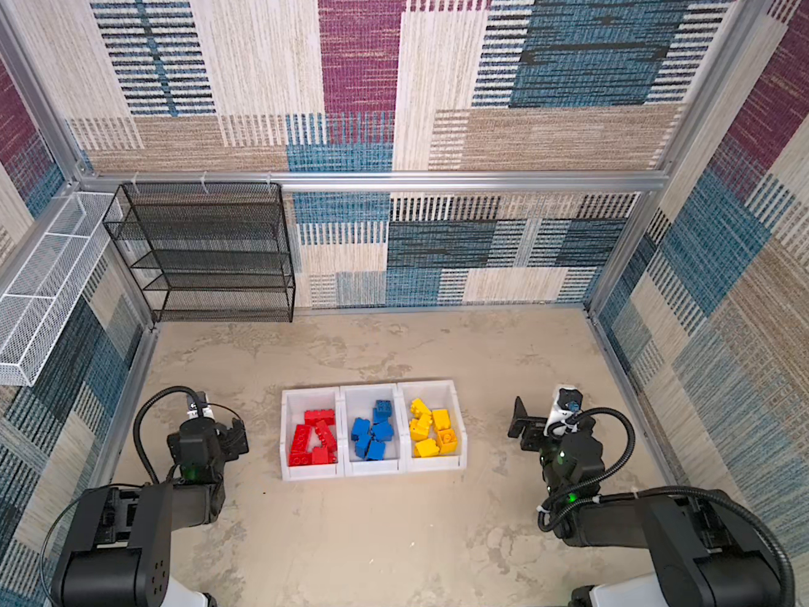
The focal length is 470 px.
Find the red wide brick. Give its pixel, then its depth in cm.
(312, 417), 99.5 cm
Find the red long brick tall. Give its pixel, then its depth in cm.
(299, 455), 94.2 cm
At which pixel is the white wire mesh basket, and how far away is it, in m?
(13, 346), 0.713 m
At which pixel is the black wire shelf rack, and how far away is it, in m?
(198, 252), 1.118 m
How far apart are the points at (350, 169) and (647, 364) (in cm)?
79.1
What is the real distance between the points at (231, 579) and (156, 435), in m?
0.37
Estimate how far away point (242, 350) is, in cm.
115.6
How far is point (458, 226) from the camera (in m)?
1.08
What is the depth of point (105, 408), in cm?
106.1
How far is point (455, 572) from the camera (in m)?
0.82
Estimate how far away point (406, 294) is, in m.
1.24
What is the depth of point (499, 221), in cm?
107.9
